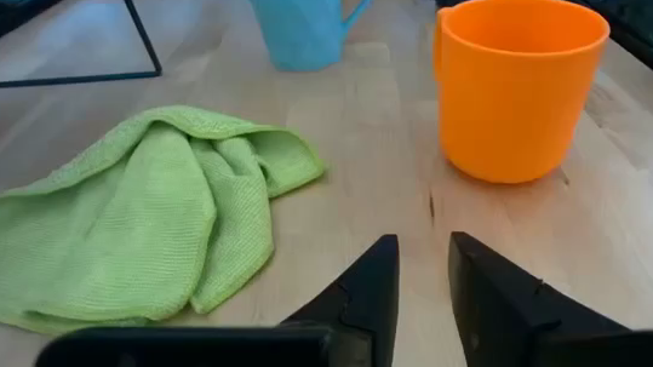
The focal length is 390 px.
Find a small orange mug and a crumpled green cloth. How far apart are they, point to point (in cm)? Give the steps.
Small orange mug: pixel (515, 86), depth ≈ 19.1 cm
Crumpled green cloth: pixel (133, 207), depth ≈ 21.4 cm
Offset across the image ≈ 21.0 cm
Depth offset = 21.4 - 19.1 = 2.3 cm
Straight-line distance = √(offset across the image² + depth offset²) = √(21.0² + 2.3²) = 21.1 cm
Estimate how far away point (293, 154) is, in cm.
26.7
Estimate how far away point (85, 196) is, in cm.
23.9
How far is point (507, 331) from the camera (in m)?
0.062
